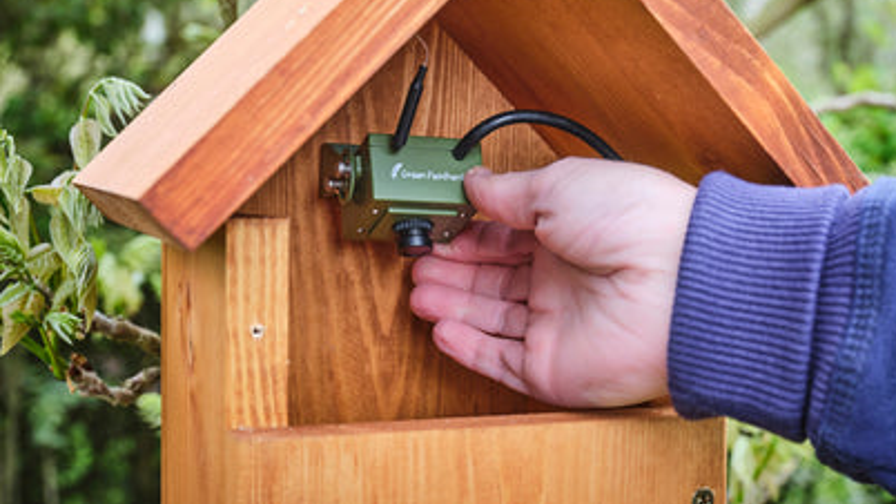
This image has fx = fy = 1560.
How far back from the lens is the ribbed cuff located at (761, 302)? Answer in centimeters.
Around 54.2 centimeters

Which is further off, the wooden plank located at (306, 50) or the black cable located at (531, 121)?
The black cable

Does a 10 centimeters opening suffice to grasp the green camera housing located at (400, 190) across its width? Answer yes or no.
Yes

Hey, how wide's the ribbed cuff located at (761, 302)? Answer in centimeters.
Around 8.2 centimeters

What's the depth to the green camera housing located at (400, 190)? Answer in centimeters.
Around 58.4 centimeters

